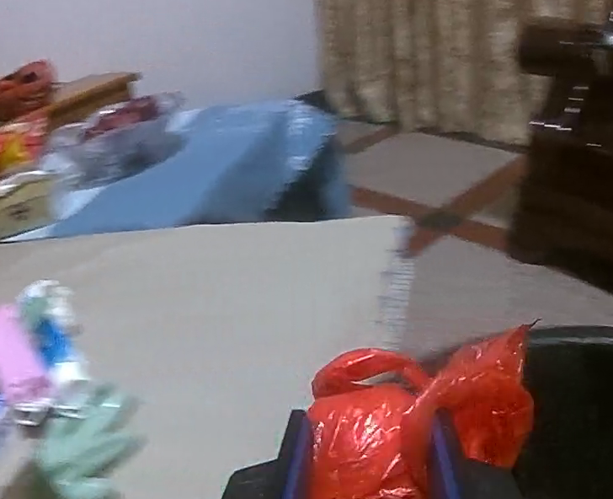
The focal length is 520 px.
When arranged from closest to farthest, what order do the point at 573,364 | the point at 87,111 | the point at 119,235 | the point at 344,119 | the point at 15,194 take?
1. the point at 573,364
2. the point at 119,235
3. the point at 15,194
4. the point at 87,111
5. the point at 344,119

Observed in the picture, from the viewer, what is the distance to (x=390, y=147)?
218.6 cm

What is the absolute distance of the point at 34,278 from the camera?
56.8cm

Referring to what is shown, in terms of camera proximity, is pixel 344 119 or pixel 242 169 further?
pixel 344 119

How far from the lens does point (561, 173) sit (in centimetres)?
110.8

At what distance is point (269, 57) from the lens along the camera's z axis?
7.915ft

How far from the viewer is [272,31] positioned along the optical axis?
2378 mm

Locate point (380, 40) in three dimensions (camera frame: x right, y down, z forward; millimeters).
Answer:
(328, -998, 2313)

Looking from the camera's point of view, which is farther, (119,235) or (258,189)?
(258,189)

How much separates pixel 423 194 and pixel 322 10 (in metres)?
1.341

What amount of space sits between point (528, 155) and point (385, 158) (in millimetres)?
955

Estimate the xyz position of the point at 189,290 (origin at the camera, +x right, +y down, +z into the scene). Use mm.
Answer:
(-111, 37, 482)

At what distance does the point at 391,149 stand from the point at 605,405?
6.401ft

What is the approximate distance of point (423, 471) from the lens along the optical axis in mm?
108

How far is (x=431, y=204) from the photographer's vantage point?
65.17 inches

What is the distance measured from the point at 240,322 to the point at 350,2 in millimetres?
2313

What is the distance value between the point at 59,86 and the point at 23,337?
1734 millimetres

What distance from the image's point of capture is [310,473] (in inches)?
4.22

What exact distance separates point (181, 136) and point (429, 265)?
2.396 feet

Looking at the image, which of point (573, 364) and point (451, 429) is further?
point (573, 364)

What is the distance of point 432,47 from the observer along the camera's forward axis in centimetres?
212.6

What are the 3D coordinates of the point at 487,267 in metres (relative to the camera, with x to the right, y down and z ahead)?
(0.471, 0.044, 1.293)

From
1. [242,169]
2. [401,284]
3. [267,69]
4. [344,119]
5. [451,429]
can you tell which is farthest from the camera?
[344,119]
